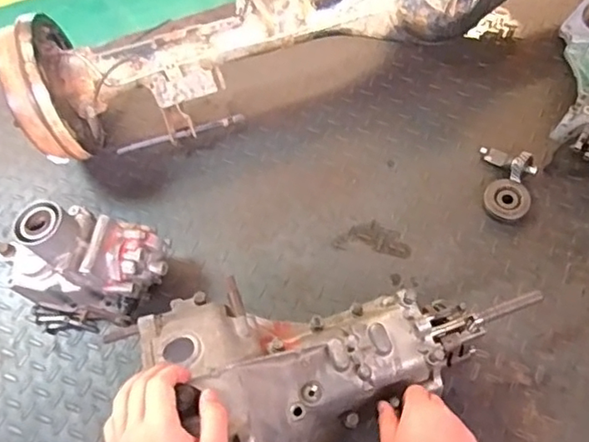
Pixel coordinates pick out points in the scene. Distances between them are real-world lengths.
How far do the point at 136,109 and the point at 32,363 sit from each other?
495mm

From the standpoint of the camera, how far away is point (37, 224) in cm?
78.7

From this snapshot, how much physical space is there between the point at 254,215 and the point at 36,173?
1.408 feet

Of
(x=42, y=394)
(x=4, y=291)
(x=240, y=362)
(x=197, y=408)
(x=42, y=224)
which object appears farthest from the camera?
(x=4, y=291)

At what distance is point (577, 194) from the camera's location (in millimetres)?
869

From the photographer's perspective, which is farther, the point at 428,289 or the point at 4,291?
the point at 4,291

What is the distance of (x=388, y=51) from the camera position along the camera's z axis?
3.547 feet

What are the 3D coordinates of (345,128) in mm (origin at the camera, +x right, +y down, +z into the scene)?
(96, -170, 1013)

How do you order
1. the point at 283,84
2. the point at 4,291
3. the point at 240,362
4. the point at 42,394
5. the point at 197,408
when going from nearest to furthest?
the point at 197,408 < the point at 240,362 < the point at 42,394 < the point at 4,291 < the point at 283,84

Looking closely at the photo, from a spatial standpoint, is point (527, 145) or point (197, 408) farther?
point (527, 145)

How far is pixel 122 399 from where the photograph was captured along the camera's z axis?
0.525m

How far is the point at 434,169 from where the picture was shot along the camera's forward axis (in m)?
0.951

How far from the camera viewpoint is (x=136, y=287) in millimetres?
837

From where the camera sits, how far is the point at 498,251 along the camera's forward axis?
871 millimetres

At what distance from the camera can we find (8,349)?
92.0 cm

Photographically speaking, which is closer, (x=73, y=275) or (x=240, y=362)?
(x=240, y=362)

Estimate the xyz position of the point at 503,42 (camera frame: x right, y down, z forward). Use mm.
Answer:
(414, -352, 1060)

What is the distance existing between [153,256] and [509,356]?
1.757 ft

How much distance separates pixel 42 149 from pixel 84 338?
311mm

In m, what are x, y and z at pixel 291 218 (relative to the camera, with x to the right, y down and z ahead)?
(-0.001, -0.005, 0.944)

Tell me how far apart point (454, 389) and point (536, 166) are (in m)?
0.404

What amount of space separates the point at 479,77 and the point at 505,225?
1.040 ft

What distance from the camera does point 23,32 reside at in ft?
2.893
